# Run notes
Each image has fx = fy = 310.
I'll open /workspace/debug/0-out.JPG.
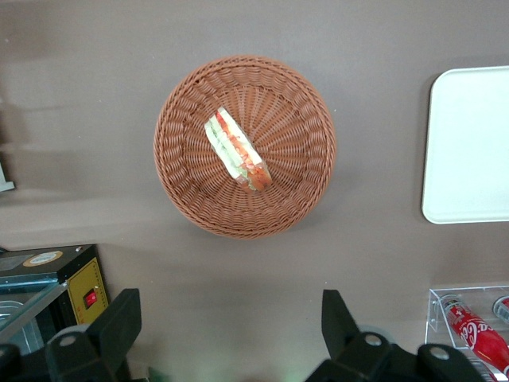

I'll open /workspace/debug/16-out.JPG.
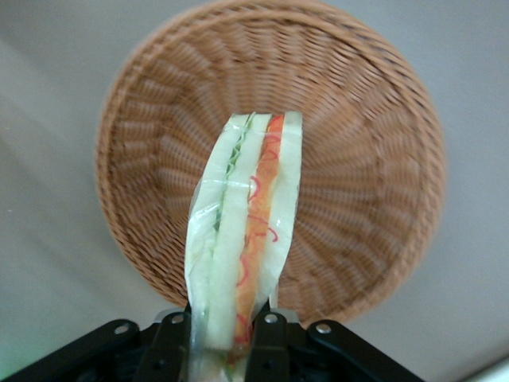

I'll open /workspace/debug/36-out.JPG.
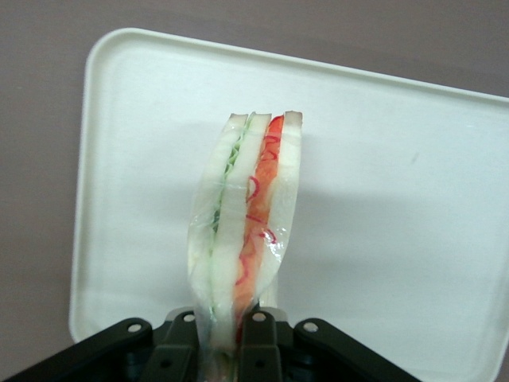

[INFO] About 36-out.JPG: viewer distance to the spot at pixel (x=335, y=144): 9.7 inches
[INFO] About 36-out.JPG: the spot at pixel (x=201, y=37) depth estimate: 9.1 inches
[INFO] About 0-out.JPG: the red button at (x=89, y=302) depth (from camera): 22.2 inches
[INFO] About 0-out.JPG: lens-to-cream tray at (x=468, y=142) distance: 20.9 inches
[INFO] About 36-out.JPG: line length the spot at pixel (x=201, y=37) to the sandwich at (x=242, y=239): 6.8 inches
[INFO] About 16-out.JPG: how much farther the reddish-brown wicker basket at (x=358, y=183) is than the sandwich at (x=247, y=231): 5.8 inches
